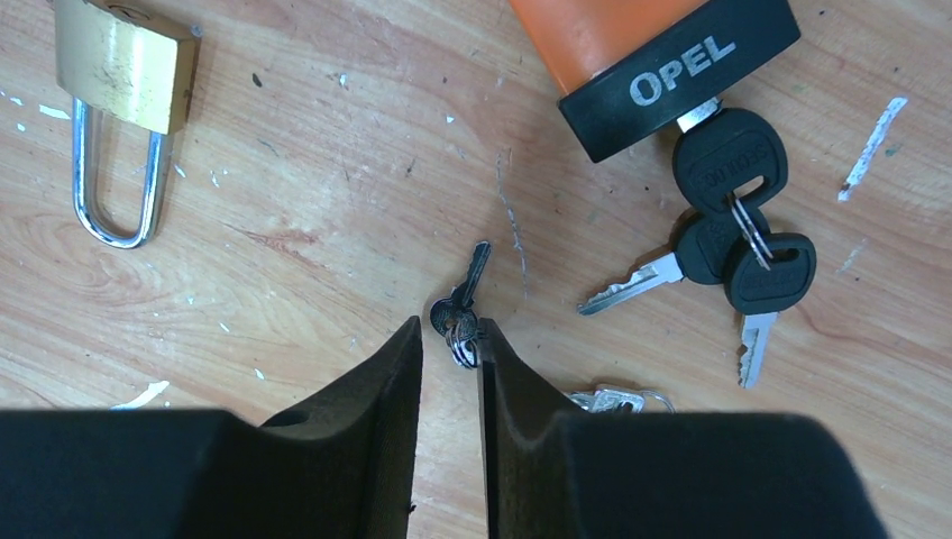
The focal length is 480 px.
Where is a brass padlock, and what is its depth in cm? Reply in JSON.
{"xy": [127, 51], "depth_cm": 11.5}
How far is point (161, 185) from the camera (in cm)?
14.2
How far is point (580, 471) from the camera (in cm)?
3.2
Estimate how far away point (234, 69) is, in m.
0.127
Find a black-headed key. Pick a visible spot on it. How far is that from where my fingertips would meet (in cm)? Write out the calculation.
Where the fingertips would meet: pixel (452, 330), depth ≈ 14.9 cm
Black-headed key: pixel (729, 151), depth ≈ 10.6 cm
Forward = object depth − fingertip depth = 10.6 − 14.9 = -4.3 cm
Right of the fingertips ≈ 6.3 cm
Down from the fingertips ≈ -4.5 cm
Total distance = √(forward² + right² + down²) = √((-4.3)² + 6.3² + (-4.5)²) = 8.9 cm
